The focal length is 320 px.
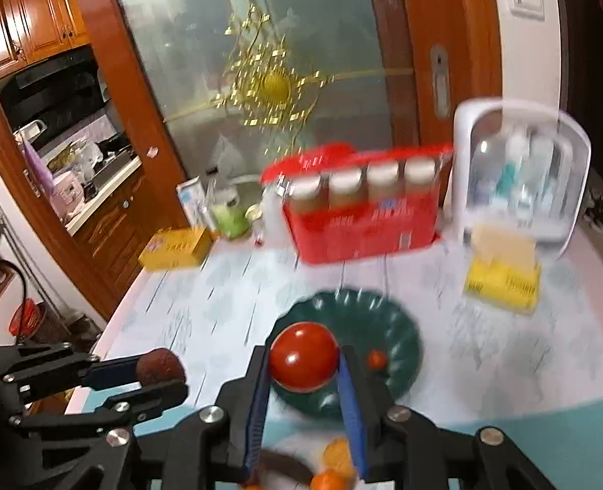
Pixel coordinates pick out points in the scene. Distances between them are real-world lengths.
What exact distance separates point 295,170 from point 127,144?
6.106ft

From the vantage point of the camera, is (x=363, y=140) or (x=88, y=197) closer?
(x=363, y=140)

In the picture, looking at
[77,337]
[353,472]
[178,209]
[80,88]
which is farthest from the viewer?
[80,88]

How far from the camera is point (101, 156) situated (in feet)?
5.052

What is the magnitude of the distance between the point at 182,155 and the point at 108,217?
997mm

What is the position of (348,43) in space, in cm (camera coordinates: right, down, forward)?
(9.4, -41.9, 54.4)

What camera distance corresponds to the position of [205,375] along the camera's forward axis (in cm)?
48.6

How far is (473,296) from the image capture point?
1.580 feet

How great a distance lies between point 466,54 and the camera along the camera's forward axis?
18.82 inches

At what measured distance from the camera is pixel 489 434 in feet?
0.200

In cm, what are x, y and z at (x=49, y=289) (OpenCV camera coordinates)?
(-133.0, 20.1, 124.1)

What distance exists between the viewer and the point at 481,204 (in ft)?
1.645

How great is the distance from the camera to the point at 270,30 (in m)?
0.541

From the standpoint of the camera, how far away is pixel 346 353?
0.109m

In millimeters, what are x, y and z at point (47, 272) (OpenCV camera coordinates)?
(-1281, 104, 1188)

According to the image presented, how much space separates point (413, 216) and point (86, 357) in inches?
20.82

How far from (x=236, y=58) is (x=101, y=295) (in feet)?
4.215

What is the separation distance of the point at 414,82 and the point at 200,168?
0.565m

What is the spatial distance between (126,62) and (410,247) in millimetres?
784

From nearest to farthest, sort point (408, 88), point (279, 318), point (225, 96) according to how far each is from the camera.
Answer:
point (279, 318) < point (408, 88) < point (225, 96)

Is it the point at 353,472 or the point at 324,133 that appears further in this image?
the point at 324,133

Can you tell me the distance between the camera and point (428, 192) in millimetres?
509

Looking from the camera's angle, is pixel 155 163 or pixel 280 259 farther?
pixel 155 163
